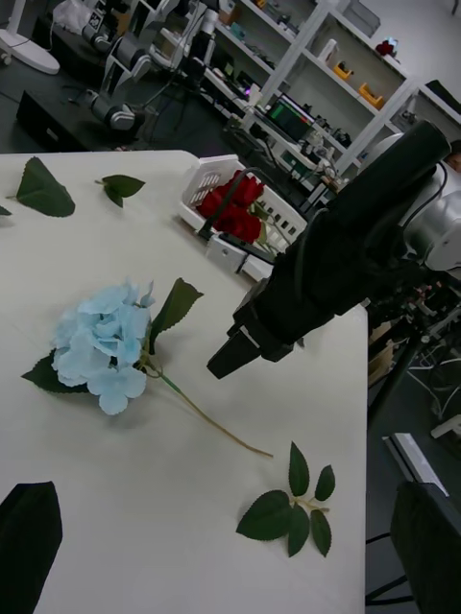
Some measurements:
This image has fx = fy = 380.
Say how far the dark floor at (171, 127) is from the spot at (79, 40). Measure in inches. 43.7
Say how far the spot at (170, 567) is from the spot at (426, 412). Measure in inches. 121.0
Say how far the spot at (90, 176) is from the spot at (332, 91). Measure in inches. 206.0
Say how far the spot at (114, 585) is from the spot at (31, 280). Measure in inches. 12.4
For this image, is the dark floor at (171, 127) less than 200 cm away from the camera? No
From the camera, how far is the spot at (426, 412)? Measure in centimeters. 287.8
